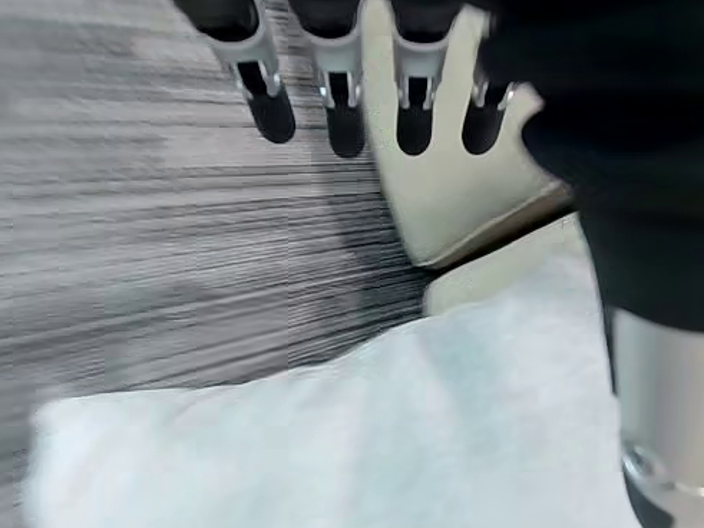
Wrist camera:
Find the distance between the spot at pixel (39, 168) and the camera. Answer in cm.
49.4 cm

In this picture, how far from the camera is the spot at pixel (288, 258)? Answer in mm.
599 mm

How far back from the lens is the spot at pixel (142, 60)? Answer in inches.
23.0 in

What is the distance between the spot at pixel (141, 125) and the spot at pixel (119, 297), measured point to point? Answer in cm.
20.7 cm

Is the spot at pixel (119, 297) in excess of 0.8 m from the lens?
no

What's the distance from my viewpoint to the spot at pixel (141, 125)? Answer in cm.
55.8 cm

